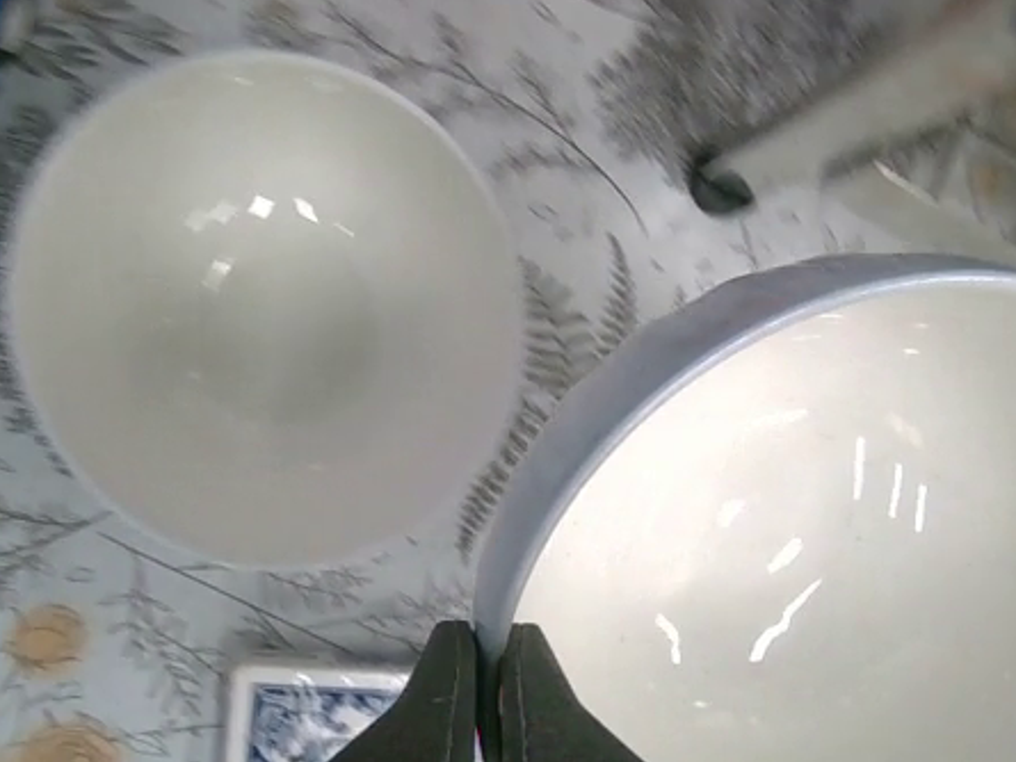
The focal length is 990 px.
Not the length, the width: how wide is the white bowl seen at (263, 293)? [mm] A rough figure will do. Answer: Something like 110 millimeters.
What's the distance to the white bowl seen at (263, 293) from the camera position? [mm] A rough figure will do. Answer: Roughly 252 millimeters.
